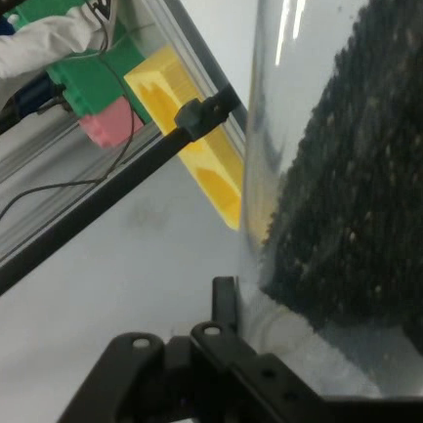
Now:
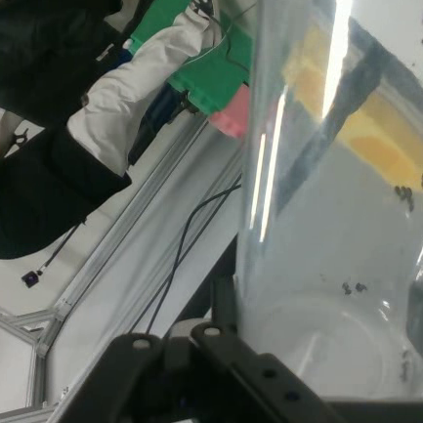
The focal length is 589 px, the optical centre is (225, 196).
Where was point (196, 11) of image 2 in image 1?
[93, 10]
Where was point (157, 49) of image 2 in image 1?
[42, 33]
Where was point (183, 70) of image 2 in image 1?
[64, 63]
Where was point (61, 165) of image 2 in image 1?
out of view
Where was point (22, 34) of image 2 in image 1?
out of view
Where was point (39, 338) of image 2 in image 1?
out of view
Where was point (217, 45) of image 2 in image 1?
[105, 50]
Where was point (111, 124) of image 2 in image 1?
out of view
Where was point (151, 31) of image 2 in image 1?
[42, 14]
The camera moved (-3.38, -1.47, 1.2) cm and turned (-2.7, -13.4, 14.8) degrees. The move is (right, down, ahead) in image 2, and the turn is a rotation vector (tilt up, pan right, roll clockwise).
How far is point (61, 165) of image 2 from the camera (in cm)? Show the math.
Match in image 1: out of view, so can't triangulate
Depth by eye ≈ 208.5 cm
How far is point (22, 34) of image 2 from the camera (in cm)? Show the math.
Match in image 1: out of view, so can't triangulate
Depth by eye ≈ 107.7 cm
